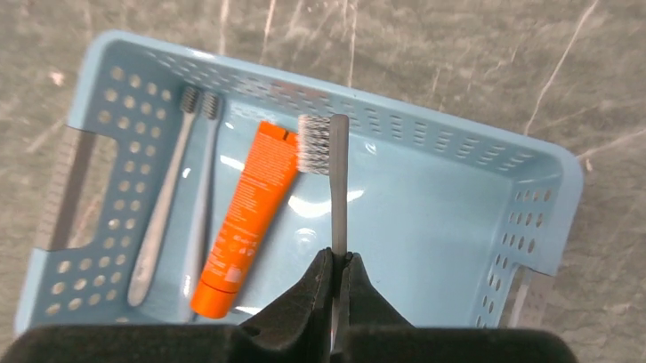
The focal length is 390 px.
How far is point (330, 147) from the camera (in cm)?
12.3
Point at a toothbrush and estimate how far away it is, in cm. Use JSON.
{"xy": [141, 276], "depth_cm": 30.9}
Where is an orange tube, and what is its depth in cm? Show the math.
Location: (268, 175)
Edge pixels: (226, 215), (266, 231)
Apparent size = sqrt((266 - 226)^2 + (231 - 215)^2) = 43 px
True size ≈ 3.1 cm
Distance from the camera = focal length * true size / apparent size = 390 * 3.1 / 43 = 28.1 cm
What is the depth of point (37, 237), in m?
0.24
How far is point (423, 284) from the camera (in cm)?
28.6
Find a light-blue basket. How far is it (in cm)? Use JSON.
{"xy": [464, 189], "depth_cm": 28.2}
